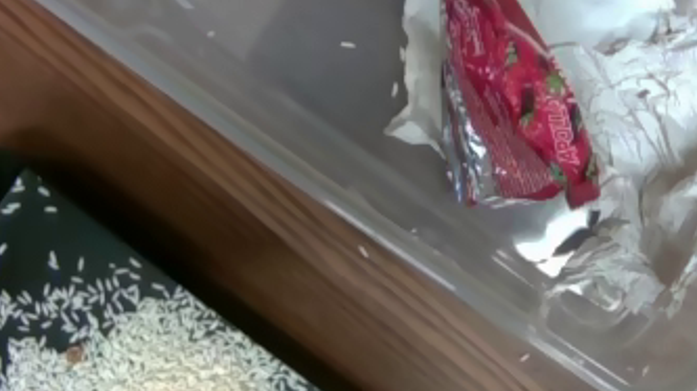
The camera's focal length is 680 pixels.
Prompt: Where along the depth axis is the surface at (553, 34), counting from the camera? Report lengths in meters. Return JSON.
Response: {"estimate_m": 0.298}

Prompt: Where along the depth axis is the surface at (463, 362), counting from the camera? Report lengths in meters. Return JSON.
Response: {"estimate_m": 0.337}

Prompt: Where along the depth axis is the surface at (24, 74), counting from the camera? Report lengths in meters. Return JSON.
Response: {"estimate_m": 0.367}

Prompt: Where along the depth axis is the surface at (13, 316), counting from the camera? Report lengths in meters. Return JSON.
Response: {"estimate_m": 0.372}

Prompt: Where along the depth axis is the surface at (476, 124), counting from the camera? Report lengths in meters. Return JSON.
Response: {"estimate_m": 0.271}

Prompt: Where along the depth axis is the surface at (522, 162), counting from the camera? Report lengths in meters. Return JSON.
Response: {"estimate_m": 0.272}

